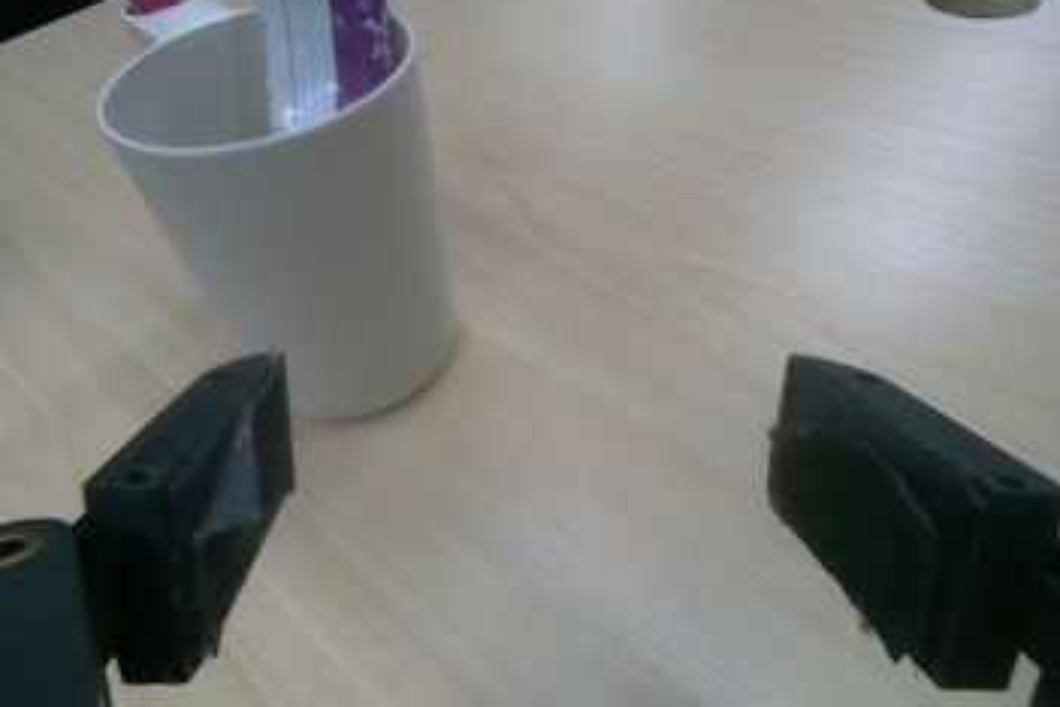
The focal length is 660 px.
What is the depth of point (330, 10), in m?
0.156
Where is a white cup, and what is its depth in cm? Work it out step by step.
Position in the image: (294, 213)
Edge pixels: (162, 222), (434, 182)
Size in pixels = √((434 − 162)² + (222 − 182)²) = 275 px
Actual size ≈ 6.6 cm
Depth = focal length × actual size ÷ size in pixels = 660 × 6.6 ÷ 275 = 15.8 cm
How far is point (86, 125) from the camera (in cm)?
35.3
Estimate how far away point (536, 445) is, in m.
0.185
